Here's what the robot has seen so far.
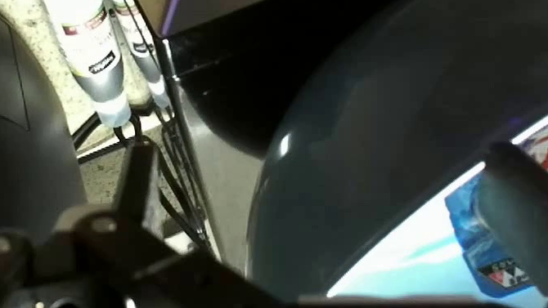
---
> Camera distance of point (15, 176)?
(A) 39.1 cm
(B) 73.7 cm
(A) 39.1 cm
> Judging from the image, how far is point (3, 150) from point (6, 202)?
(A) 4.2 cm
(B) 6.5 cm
(A) 4.2 cm
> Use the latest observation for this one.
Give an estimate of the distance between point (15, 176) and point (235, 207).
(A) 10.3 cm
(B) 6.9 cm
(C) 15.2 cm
(C) 15.2 cm
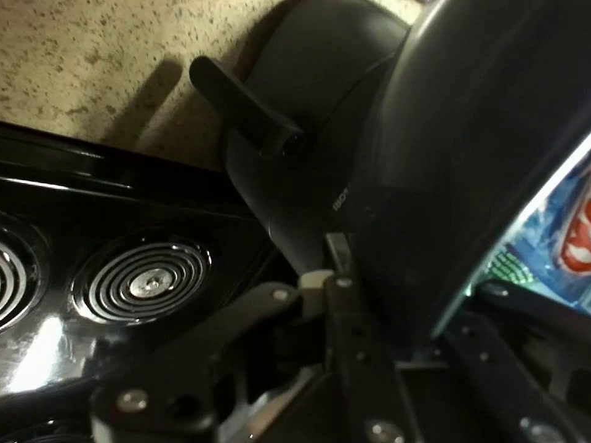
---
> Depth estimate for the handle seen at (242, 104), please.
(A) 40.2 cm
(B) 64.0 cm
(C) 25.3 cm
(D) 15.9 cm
(A) 40.2 cm
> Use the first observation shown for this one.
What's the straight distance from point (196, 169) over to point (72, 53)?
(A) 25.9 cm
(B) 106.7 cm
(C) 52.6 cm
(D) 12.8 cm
(A) 25.9 cm
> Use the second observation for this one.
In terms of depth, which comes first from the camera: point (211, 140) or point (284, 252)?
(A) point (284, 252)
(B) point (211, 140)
(A) point (284, 252)
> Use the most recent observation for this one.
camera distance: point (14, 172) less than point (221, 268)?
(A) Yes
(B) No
(A) Yes
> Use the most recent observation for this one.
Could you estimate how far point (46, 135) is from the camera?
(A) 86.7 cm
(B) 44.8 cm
(B) 44.8 cm
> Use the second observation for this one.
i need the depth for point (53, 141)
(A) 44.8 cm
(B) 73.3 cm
(A) 44.8 cm
